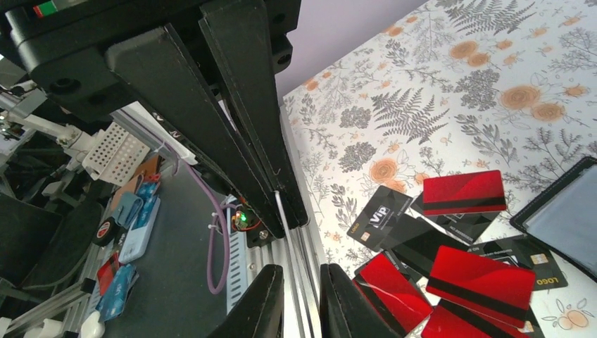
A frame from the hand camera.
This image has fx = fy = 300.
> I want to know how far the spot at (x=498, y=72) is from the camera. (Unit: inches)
16.9 in
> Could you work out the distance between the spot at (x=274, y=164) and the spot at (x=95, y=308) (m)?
0.711 m
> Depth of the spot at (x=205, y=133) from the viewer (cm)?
9.4 cm
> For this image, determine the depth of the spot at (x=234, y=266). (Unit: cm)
47.8 cm
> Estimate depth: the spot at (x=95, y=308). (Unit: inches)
24.0 in
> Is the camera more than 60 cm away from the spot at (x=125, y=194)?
yep
